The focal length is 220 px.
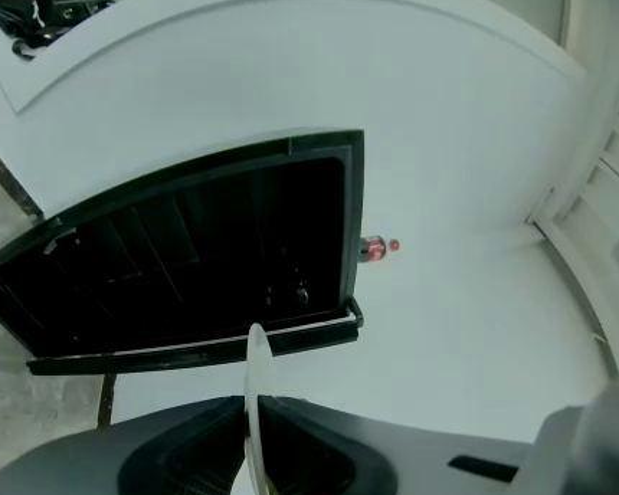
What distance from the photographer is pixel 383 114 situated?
629mm

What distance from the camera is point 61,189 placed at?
0.425 m

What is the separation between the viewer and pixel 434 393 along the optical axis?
0.674m

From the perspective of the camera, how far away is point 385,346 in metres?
0.797

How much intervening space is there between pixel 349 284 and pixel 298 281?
123 millimetres

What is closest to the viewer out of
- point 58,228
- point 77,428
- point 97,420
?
point 58,228

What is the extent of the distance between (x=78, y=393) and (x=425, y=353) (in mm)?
1484

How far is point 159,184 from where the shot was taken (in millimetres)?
276

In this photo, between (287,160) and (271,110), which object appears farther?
(271,110)

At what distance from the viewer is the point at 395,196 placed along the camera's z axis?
0.783 metres

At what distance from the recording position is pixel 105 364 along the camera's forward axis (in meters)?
0.360

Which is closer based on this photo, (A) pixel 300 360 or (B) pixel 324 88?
(B) pixel 324 88

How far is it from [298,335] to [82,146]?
81.2cm

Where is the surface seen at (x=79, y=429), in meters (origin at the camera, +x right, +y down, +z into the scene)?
(-0.922, 0.743, 0.375)

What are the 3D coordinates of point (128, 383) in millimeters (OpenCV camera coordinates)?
(-804, 610, 642)

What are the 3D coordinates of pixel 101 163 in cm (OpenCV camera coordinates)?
(-58.5, -28.6, 45.3)

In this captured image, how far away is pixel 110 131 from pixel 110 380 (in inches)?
43.02

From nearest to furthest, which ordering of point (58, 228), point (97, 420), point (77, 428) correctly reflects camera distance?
1. point (58, 228)
2. point (77, 428)
3. point (97, 420)

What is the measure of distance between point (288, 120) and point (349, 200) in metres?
0.351

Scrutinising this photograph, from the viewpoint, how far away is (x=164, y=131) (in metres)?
0.485

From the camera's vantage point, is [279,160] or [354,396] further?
[354,396]

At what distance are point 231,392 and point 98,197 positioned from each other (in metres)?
0.778

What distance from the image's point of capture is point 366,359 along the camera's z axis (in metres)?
0.765
